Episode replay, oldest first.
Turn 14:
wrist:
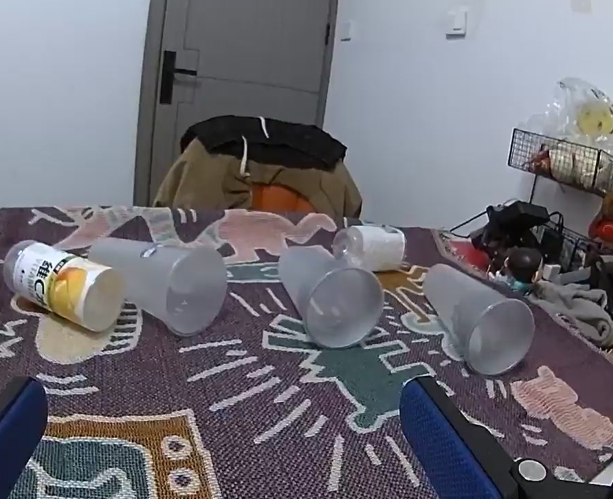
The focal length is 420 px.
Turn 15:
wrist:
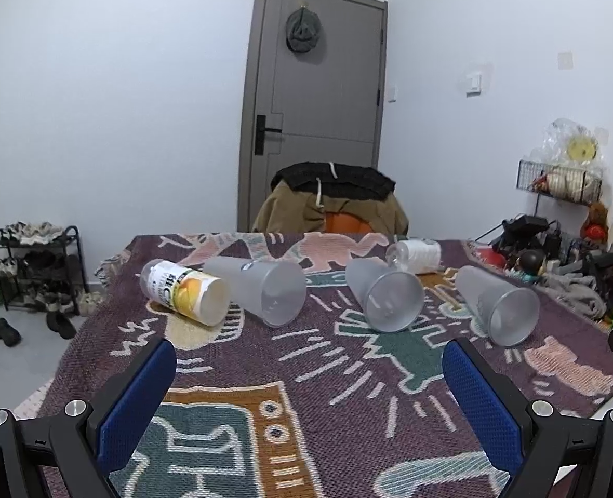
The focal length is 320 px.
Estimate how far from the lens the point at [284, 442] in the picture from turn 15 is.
9.1 in
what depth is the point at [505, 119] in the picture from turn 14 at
43.9 in
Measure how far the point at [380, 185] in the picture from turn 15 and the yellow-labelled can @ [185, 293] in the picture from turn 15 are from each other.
41.6 in
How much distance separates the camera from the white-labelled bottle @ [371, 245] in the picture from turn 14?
24.0 in
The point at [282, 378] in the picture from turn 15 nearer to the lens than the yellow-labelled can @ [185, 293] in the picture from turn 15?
yes
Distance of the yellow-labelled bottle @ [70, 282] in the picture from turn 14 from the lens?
13.2 in
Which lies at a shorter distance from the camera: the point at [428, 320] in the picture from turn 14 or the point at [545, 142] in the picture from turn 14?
the point at [428, 320] in the picture from turn 14
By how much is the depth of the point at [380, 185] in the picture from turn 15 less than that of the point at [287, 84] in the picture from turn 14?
25.9 in
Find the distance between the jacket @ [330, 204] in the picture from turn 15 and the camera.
51.0 in
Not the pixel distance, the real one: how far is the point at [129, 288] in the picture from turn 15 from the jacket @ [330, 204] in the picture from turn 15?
38.8 in
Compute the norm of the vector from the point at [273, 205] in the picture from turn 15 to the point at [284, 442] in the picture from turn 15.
41.4 in
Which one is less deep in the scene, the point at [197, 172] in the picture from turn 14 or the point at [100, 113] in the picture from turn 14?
the point at [197, 172] in the picture from turn 14
